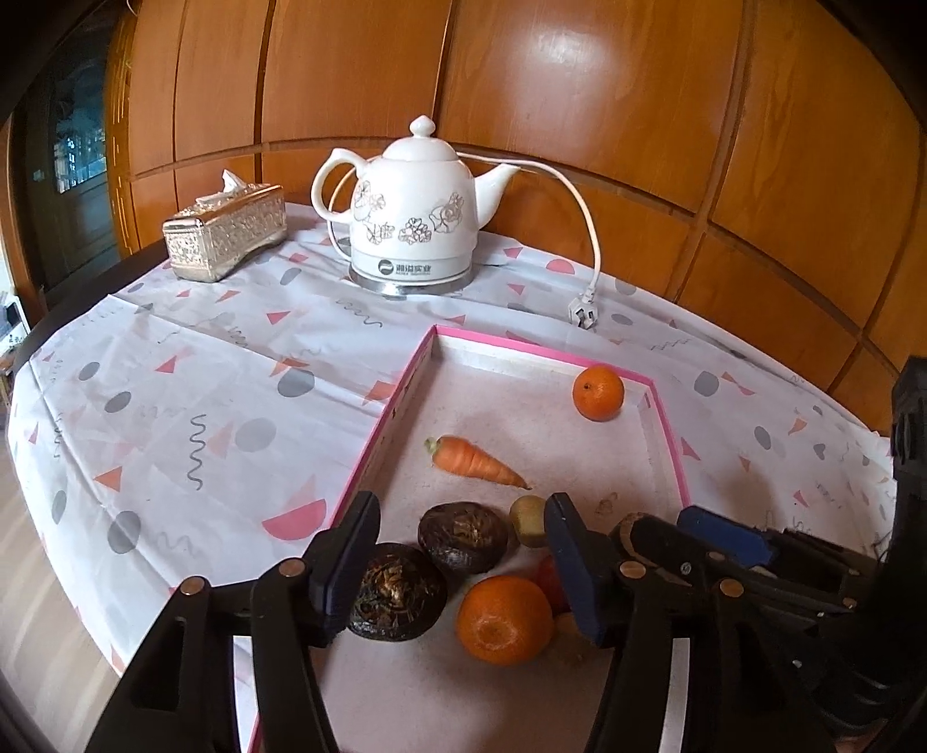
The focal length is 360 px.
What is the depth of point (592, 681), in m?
0.123
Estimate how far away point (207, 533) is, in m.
0.152
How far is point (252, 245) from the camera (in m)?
0.406
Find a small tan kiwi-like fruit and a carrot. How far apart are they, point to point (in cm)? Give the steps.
Small tan kiwi-like fruit: pixel (529, 520), depth ≈ 16.6 cm
Carrot: pixel (473, 459), depth ≈ 20.3 cm
Difference across the image ≈ 3.6 cm
Depth difference = 20.3 - 16.6 = 3.7 cm
Distance = √(difference across the image² + depth difference²) = √(3.6² + 3.7²) = 5.2 cm
